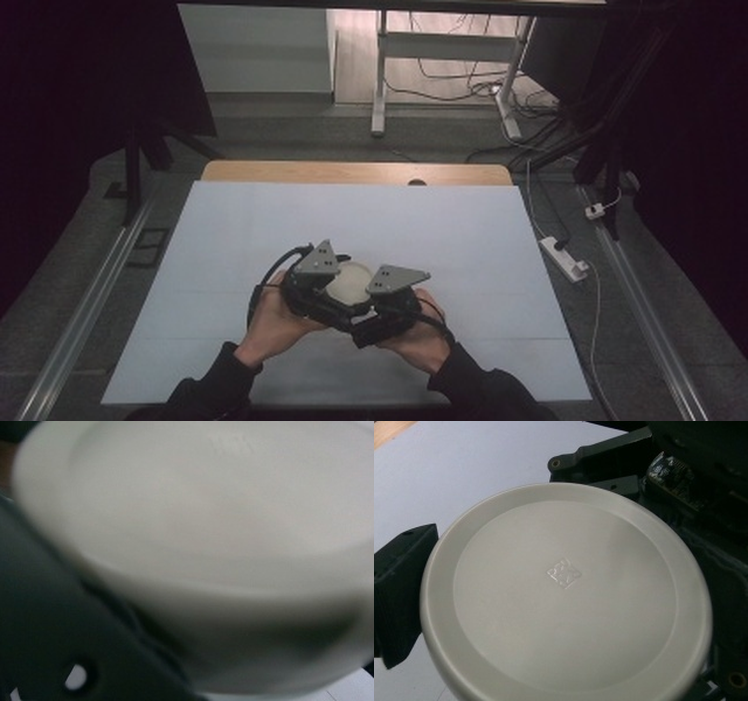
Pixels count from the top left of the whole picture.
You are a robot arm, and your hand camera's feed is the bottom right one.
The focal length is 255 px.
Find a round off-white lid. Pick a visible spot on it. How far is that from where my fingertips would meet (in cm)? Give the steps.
Where the fingertips would meet: pixel (551, 549), depth ≈ 10.8 cm
Round off-white lid: pixel (563, 596), depth ≈ 7.1 cm
Ahead = object depth - fingertip depth = 7.1 - 10.8 = -3.7 cm
Right of the fingertips ≈ 0.2 cm
Down from the fingertips ≈ 1.5 cm
Distance = √(ahead² + right² + down²) = √((-3.7)² + 0.2² + 1.5²) = 4.0 cm
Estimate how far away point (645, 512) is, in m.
0.083
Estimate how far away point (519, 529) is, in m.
0.082
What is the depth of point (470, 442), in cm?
40.0
